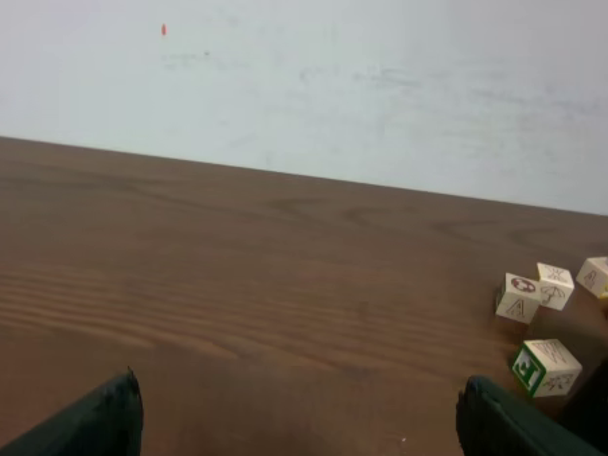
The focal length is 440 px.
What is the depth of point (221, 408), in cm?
28.2
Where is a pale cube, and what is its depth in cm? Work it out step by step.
Position in the image: (548, 369)
Edges: (525, 386), (567, 348)
Span in the image = √((567 − 525)² + (386 − 348)²) = 57 px
True span ≈ 4.2 cm
Distance = focal length × true span / span in the image = 440 × 4.2 / 57 = 32.4 cm
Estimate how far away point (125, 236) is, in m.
0.439
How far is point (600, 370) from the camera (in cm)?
21.7
